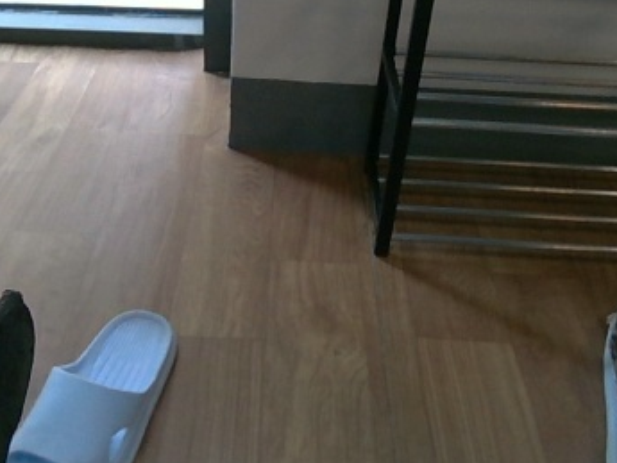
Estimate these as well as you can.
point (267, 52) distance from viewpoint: 99 centimetres
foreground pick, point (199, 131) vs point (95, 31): point (199, 131)
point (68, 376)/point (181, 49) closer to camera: point (68, 376)
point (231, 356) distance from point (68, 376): 17 centimetres
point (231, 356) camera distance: 76 centimetres
